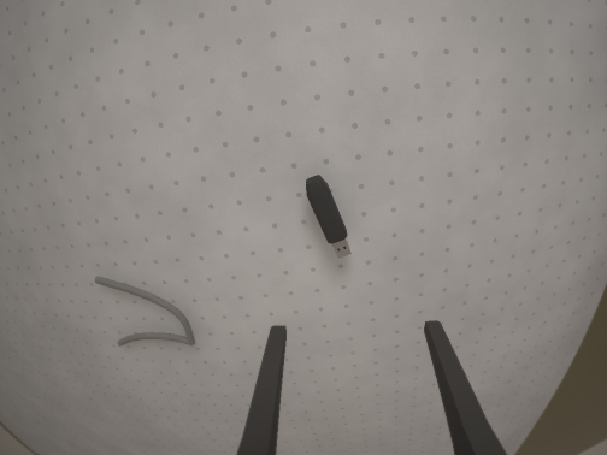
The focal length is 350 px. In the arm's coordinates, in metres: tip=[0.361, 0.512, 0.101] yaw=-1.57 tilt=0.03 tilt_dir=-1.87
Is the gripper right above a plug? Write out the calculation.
Plug: at (328, 214)
Going straight down, the gripper lands at: (342, 234)
Offset right in the picture ≈ -0.008 m
Offset up in the picture ≈ 0.013 m
Picture right, in the arm's axes = (cos(yaw), sin(yaw)) = (cos(-1.57), sin(-1.57)) = (0.001, -1.000)
Picture up, in the arm's axes = (-sin(yaw), cos(yaw)) = (1.000, 0.001)
Move = offset right * picture right + offset up * picture up = -0.008 * (0.001, -1.000) + 0.013 * (1.000, 0.001) = (0.013, 0.008) m
New position = tip + move = (0.361, 0.512) + (0.013, 0.008) = (0.374, 0.520) m
Distance to move = sqrt(0.013^2 + 0.008^2) = 0.015 m
Lined up (within 0.02 m)? 0.015 < 0.02, so yes
